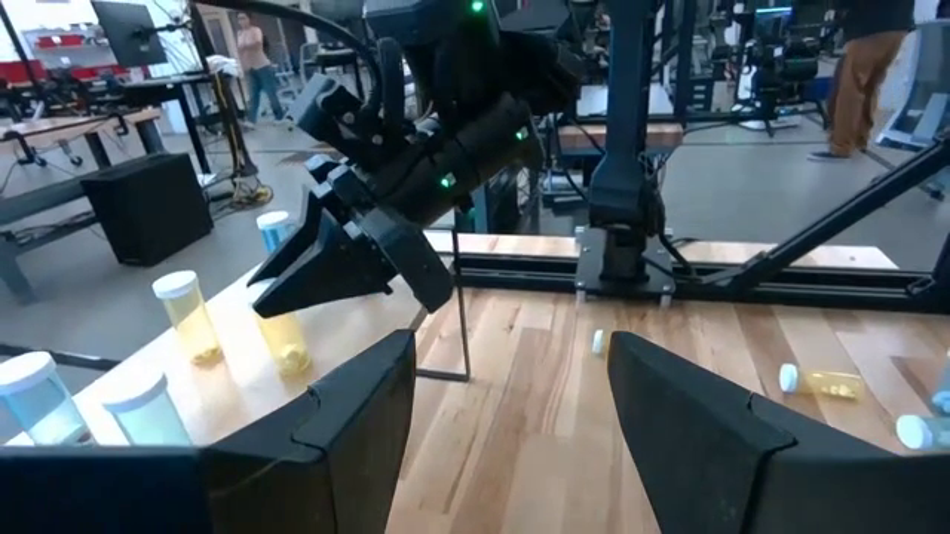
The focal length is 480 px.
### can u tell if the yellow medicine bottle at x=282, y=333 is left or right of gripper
Left

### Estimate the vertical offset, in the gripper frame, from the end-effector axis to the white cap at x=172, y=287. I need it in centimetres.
Down by 6.2cm

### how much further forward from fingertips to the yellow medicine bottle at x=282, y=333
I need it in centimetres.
17.9cm

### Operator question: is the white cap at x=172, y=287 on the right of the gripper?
No

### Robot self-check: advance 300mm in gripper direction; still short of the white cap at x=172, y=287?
No

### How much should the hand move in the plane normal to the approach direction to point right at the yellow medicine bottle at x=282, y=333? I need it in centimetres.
Left by 13.6cm and down by 8.7cm

